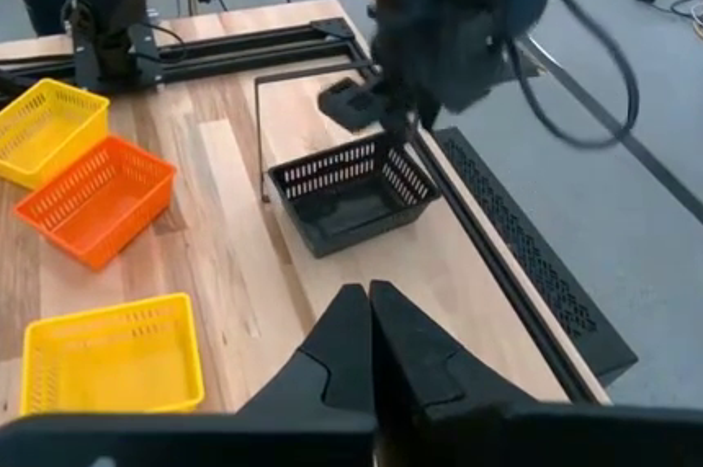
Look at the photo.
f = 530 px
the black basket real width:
6.1 in
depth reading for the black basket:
25.3 in
